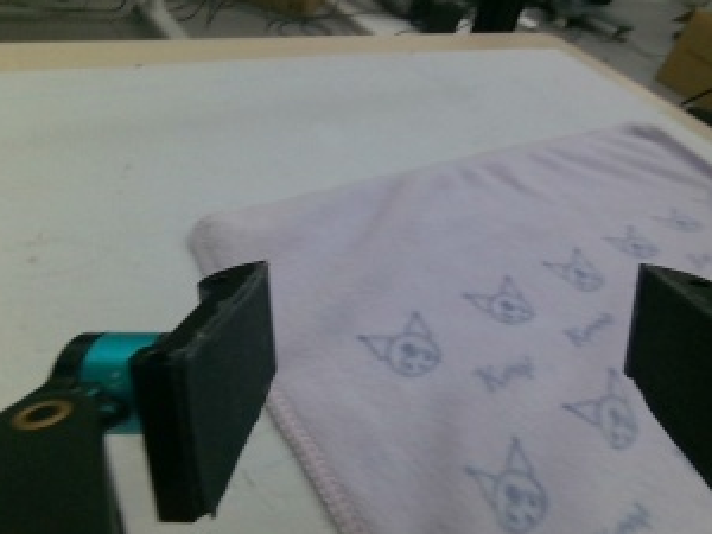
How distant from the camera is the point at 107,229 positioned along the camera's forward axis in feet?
0.670

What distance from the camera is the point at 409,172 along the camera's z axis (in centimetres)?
27.6

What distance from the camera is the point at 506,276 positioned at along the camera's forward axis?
229mm

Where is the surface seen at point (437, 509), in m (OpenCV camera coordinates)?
(0.024, 0.071, 0.148)

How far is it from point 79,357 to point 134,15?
206.5 cm

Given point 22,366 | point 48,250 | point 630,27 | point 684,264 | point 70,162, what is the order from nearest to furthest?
point 22,366 < point 48,250 < point 70,162 < point 684,264 < point 630,27

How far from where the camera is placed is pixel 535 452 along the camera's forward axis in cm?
16.8

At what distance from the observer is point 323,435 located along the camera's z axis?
159 millimetres

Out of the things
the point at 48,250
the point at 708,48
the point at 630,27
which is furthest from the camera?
the point at 630,27

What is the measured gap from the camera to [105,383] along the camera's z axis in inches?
2.92

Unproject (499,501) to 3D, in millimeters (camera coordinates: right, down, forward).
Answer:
(44, 72, 153)

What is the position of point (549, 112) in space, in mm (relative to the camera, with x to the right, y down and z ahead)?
(146, -116, 375)

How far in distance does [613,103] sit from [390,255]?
0.319m

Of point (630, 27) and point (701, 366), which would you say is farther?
point (630, 27)

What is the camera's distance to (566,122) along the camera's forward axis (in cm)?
37.1

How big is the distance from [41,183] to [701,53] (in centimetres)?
300.7

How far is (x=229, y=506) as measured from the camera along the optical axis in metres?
0.140

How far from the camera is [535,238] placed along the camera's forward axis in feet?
0.837

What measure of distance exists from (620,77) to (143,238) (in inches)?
18.56

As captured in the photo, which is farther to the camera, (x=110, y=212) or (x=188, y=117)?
(x=188, y=117)

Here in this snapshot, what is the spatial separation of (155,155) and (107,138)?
0.075 ft

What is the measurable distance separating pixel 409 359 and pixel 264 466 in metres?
0.063

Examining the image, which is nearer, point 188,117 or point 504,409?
point 504,409
